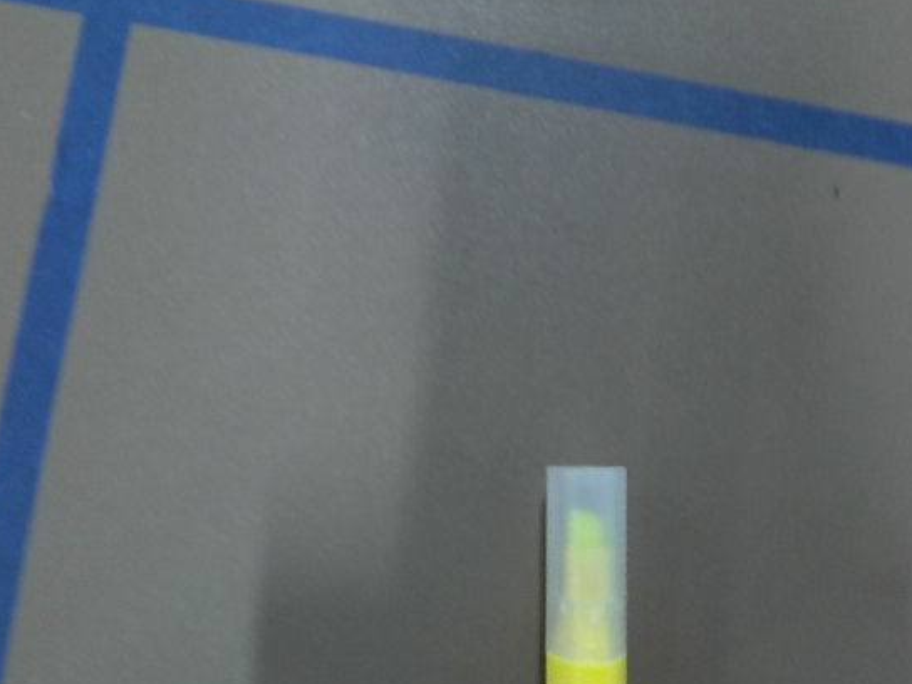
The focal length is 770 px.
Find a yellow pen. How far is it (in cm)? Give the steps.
Pixel: (584, 495)
Endpoints: (545, 627), (624, 627)
Apparent size = 624 - 545 = 79 px
Real size ≈ 1.6 cm
Depth = focal length * real size / apparent size = 770 * 1.6 / 79 = 15.6 cm
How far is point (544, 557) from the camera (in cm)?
18.7
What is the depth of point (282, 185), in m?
0.190
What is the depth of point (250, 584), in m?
0.182
